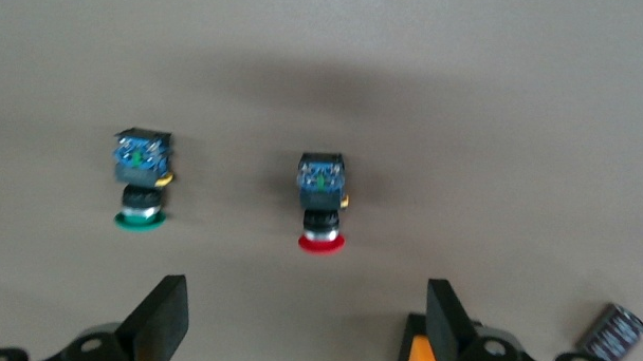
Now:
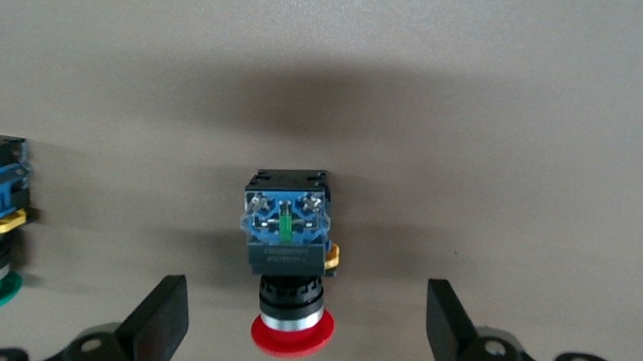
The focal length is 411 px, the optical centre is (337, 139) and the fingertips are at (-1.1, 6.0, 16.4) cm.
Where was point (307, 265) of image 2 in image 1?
[331, 204]
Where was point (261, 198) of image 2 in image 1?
[307, 168]
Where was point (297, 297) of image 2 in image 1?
[325, 221]
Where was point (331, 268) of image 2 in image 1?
[344, 207]
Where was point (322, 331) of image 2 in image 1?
[337, 242]
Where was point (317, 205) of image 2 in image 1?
[338, 171]
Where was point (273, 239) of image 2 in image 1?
[313, 189]
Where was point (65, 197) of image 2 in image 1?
[191, 166]
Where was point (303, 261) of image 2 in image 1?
[329, 202]
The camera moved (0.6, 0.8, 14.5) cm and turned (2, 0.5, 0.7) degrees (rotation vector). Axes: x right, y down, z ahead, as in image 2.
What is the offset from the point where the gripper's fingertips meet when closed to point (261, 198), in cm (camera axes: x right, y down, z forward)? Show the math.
In image 1: (307, 168)
Lens distortion: small
Without the rotation = (307, 168) rotated by (-2, -0.5, -0.7) degrees = (304, 183)
Disparity in x = 304 - 261 = 43 px
Pixels from centre = 304 - 337 = -33 px
Depth = (focal length · move right - pixels from centre · move ahead) / disparity = (411 · 0.6 - (-33) · 14.5) / 43 = (246.6 - (-478.5)) / 43 = 725.1 / 43 = 16.9 cm
Right of the camera = (x - centre x) · depth / focal length = (261 - 337) · 16.9 / 411 = -3.1 cm
Down from the camera = (y - centre y) · depth / focal length = (198 - 139) · 16.9 / 411 = 2.4 cm
Offset = (right, down, depth) - fingertips = (-3.1, 2.4, 16.9) - (-1.1, 6.0, 16.4) = (-2.0, -3.6, 0.5) cm
Between the fingers? no
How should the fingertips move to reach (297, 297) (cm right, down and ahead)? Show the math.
In image 1: (325, 221)
Lens distortion: small
Without the rotation = (325, 221) rotated by (-2, -0.5, -0.7) degrees = (322, 236)
Disparity in y = 236 - 297 = -61 px
Pixels from centre = 236 - 139 = 97 px
Depth = (focal length · move down - pixels from centre · move ahead) / disparity = (411 · 0.8 - 97 · 14.5) / (-61) = (328.8 - 1406.5) / (-61) = -1077.7 / (-61) = 17.7 cm
Right of the camera = (x - centre x) · depth / focal length = (297 - 337) · 17.7 / 411 = -1.7 cm
Down from the camera = (y - centre y) · depth / focal length = (297 - 139) · 17.7 / 411 = 6.8 cm
Offset = (right, down, depth) - fingertips = (-1.7, 6.8, 17.7) - (-1.1, 6.0, 16.4) = (-0.6, 0.8, 1.3) cm
Between the fingers? maybe
